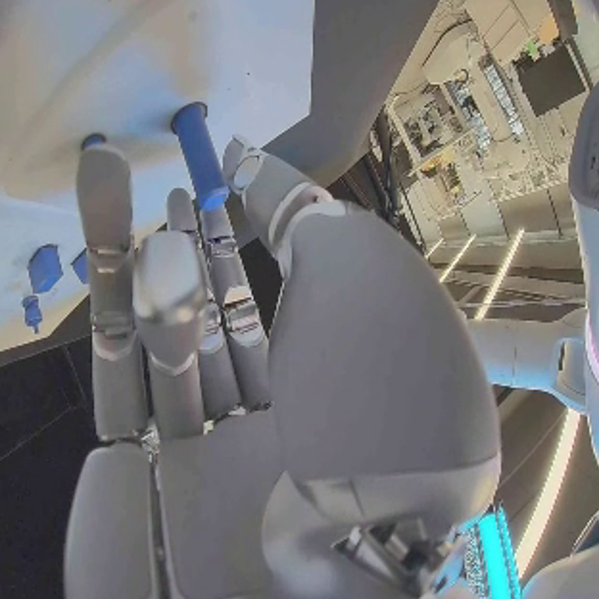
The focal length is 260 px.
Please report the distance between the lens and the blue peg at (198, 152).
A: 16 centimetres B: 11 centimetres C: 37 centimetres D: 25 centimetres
B
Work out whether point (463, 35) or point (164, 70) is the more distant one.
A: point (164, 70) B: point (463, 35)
B
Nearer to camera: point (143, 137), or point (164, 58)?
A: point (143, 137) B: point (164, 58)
B
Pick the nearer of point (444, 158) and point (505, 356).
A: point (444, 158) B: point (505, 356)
B
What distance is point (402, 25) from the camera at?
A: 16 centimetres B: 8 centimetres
A
